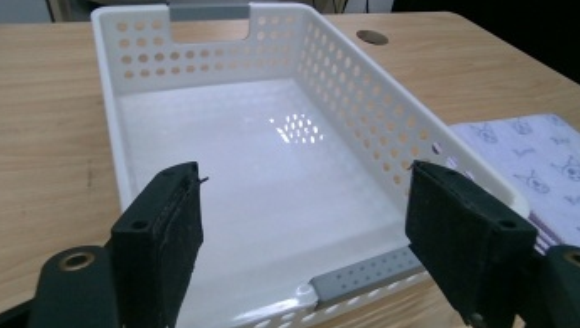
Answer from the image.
How much extra depth does pixel (84,93) have over pixel (407,113)? (in millimetres) Answer: 62 mm
Depth-wise, the basket near (347,91) or pixel (439,185): which comes first? Answer: pixel (439,185)
Depth to pixel (179,222), please. (in millimetres) Answer: 78 mm
